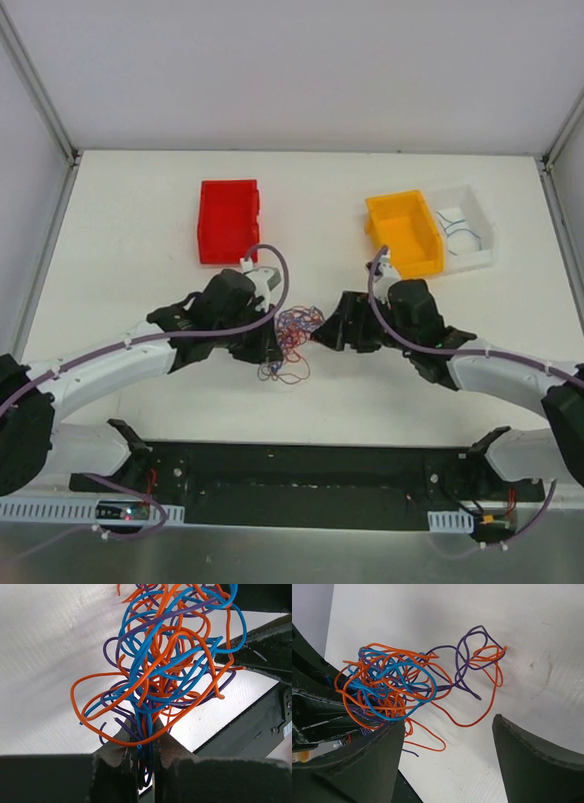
> What is the range offset of the point at <482, 779> behind the point at <514, 664>? Round it. Answer in a sentence.
The point at <482, 779> sits deeper in the scene than the point at <514, 664>, by 0.03 meters.
> Going by depth from the camera, is the point at <451, 644> the nearer one relative to the point at <493, 601>?
No.
> Which is the closer of the two, the point at <344, 698> or the point at <422, 672>? Answer in a sentence.
In the depth comparison of the point at <344, 698> and the point at <422, 672>, the closer one is the point at <344, 698>.
